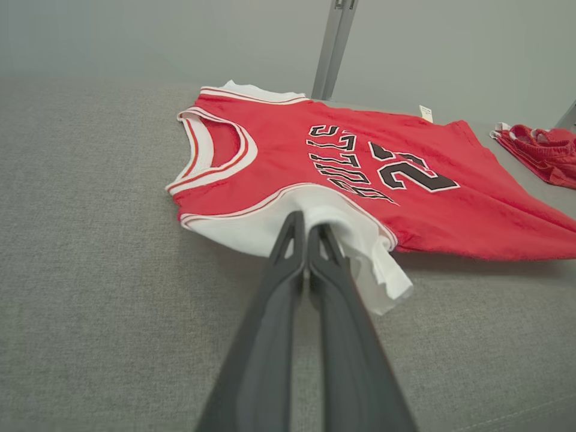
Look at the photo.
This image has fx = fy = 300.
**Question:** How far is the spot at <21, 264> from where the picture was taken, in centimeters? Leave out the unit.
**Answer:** 19.0

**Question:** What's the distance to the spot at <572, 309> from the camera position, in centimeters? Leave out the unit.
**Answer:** 25.5

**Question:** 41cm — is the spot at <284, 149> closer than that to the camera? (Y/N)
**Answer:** Y

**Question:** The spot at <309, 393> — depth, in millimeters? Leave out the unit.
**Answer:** 180

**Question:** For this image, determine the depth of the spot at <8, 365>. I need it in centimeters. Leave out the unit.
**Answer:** 15.7

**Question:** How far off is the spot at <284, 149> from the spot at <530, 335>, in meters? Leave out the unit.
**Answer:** 0.277

